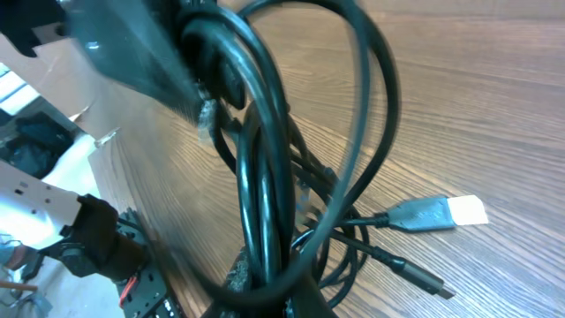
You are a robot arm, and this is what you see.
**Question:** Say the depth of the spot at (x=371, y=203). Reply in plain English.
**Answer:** The image puts the spot at (x=371, y=203) at a depth of 399 millimeters.

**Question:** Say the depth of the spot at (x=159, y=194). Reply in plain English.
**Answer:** The image puts the spot at (x=159, y=194) at a depth of 601 millimeters.

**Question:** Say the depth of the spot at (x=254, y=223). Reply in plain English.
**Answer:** The image puts the spot at (x=254, y=223) at a depth of 82 millimeters.

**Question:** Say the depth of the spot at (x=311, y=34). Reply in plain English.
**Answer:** The image puts the spot at (x=311, y=34) at a depth of 790 millimeters.

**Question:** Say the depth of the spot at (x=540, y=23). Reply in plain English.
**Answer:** The image puts the spot at (x=540, y=23) at a depth of 486 millimeters.

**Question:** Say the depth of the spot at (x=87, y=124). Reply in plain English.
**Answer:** The image puts the spot at (x=87, y=124) at a depth of 839 millimeters.

